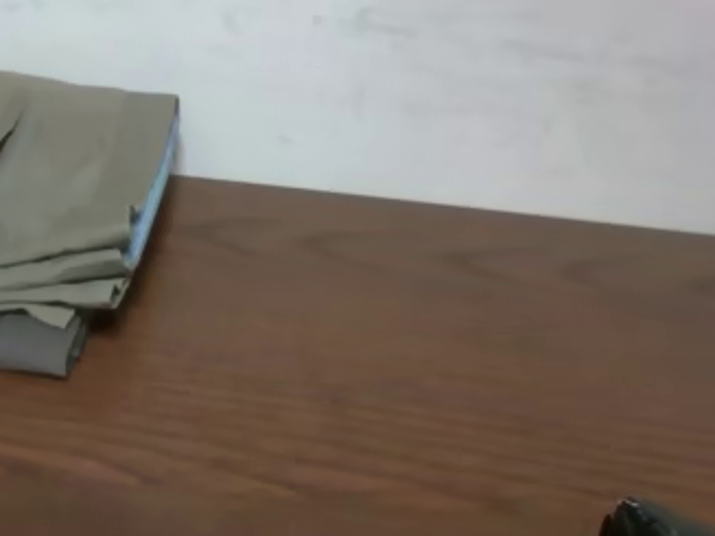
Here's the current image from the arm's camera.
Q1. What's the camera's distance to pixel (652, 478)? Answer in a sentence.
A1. Pixel (652, 478) sits 38.1 centimetres from the camera.

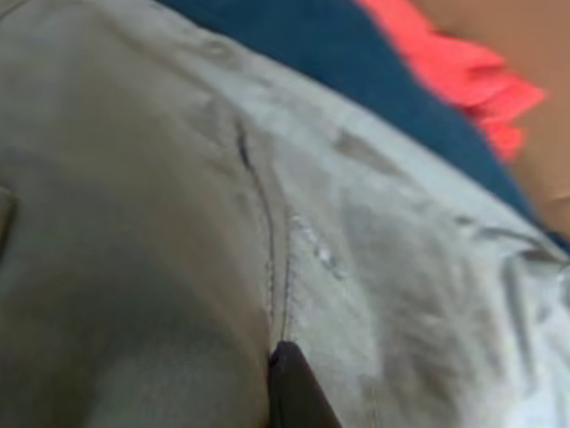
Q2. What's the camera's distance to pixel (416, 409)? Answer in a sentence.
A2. Pixel (416, 409) sits 26.9 centimetres from the camera.

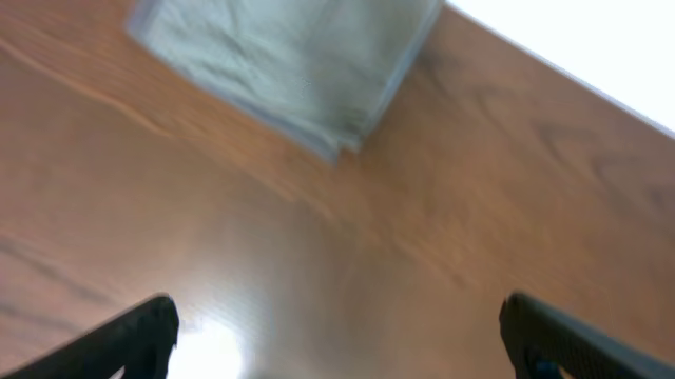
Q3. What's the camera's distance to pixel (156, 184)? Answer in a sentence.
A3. Pixel (156, 184) sits 40.3 centimetres from the camera.

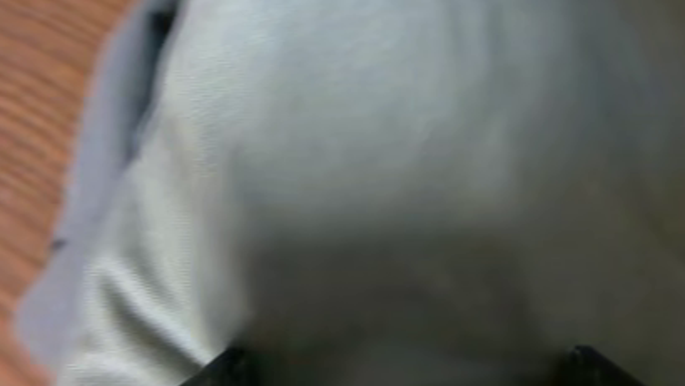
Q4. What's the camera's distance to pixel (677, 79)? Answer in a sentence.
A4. Pixel (677, 79) sits 10.9 centimetres from the camera.

